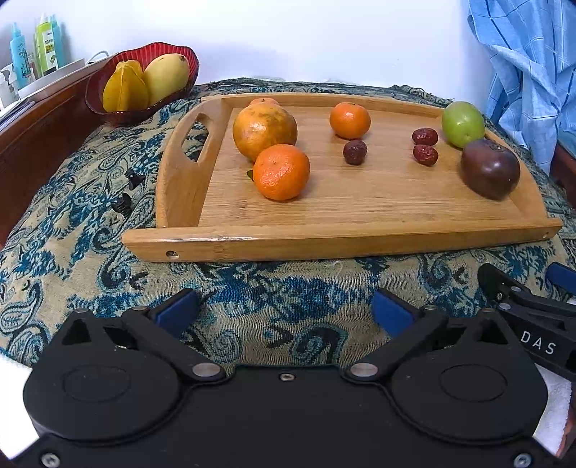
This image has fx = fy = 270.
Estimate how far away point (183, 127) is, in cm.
21.3
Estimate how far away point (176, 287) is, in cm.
15.1
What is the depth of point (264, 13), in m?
0.461
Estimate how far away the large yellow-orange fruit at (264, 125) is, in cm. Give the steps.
Real size ~ 5.0 cm
Edges: (233, 140), (291, 114)
Size in pixels = sqrt((291 - 233)**2 + (140 - 114)**2) = 64 px
Depth = focal length * real size / size in pixels = 270 * 5.0 / 64 = 21.1 cm
